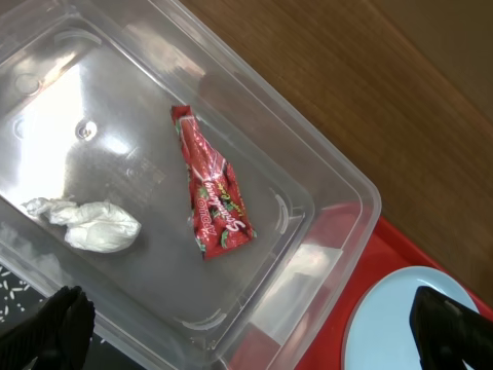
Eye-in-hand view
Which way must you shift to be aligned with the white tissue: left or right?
left
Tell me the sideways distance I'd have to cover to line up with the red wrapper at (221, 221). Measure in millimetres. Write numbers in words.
twenty-eight millimetres left
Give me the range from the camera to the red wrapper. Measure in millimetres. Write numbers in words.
two hundred ninety-six millimetres
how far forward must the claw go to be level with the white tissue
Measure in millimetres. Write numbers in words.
one hundred thirty-seven millimetres
